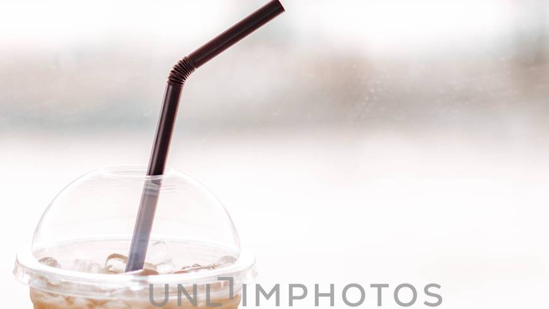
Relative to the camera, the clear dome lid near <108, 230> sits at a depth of six hundred fifty-two millimetres.
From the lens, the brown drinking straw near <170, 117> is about six hundred twenty-five millimetres away.
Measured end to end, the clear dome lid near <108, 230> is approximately ninety-five millimetres.
